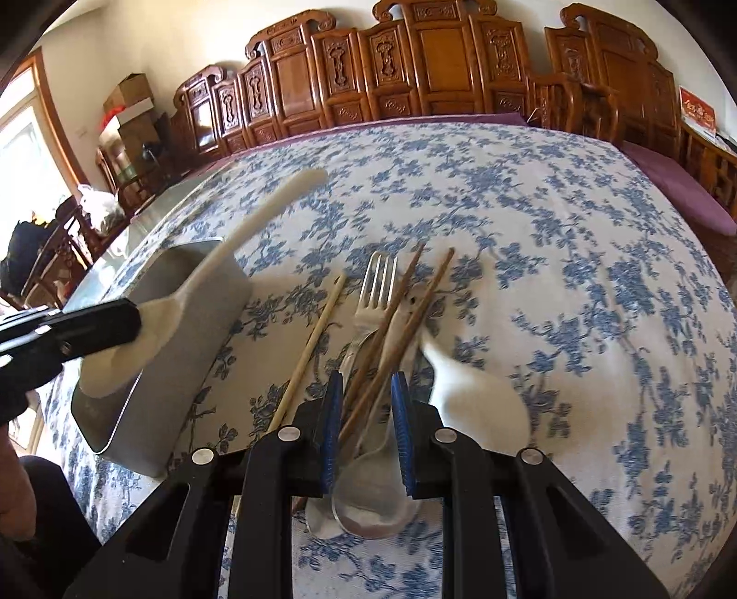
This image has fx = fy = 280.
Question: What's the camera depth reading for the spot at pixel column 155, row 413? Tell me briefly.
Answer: About 146 millimetres from the camera.

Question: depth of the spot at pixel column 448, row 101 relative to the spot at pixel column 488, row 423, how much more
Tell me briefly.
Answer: 771 millimetres more distance.

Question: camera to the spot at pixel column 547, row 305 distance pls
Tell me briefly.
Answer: The depth is 170 millimetres.

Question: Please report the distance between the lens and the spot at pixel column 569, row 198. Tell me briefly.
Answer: Close to 245 millimetres.

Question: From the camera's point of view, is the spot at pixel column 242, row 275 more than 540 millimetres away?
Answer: No.

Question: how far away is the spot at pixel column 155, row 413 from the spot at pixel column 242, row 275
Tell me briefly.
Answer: It comes to 139 millimetres.

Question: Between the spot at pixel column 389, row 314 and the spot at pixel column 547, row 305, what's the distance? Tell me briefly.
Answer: Roughly 114 millimetres.

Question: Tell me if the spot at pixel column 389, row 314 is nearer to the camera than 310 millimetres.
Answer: Yes.

